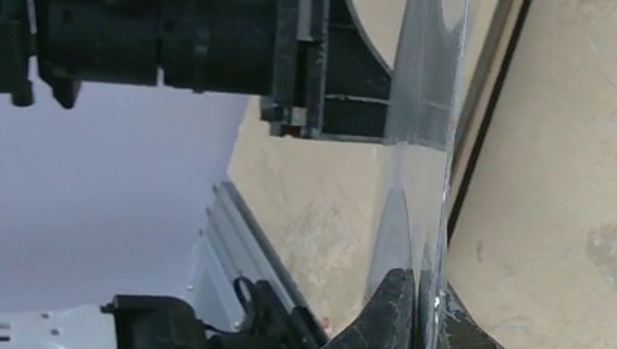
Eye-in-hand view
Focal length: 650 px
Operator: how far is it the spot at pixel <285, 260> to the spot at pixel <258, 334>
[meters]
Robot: roughly 0.069 meters
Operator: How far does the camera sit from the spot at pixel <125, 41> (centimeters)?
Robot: 32.9 centimeters from the camera.
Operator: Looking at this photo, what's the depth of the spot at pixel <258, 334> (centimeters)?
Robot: That's 59.0 centimeters.
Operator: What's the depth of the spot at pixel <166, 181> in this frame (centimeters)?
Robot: Roughly 78.7 centimeters from the viewpoint.
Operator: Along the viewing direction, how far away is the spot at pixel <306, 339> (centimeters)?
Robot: Looks like 53.6 centimeters.
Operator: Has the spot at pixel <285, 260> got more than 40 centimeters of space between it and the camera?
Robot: yes
